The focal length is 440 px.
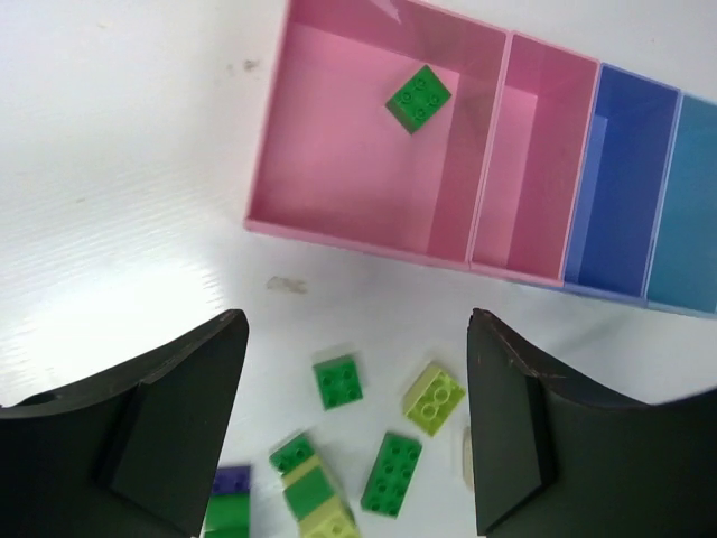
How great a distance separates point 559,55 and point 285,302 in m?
0.270

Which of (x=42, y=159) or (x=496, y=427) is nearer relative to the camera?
(x=496, y=427)

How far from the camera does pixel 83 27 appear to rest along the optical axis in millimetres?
301

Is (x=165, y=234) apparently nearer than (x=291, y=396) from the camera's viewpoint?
Yes

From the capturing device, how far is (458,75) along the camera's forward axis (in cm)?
36.1

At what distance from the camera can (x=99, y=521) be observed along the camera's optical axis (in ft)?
0.231

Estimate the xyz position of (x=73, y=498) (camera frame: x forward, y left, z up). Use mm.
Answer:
(63, 41, -33)

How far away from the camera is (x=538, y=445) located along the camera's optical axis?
7.6cm

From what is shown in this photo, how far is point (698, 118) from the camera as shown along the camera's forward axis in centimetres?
36.1

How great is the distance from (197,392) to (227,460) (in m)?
0.263

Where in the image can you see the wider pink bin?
[336,230]

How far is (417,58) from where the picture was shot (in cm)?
35.1

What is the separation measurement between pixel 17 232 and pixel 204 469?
279 millimetres

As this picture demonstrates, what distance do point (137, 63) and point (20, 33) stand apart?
0.237ft

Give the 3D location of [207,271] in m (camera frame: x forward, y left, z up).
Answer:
(0.327, 0.112, 0.001)

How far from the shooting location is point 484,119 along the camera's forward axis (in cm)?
30.7

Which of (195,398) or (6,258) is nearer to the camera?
(195,398)

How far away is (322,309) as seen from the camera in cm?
34.7
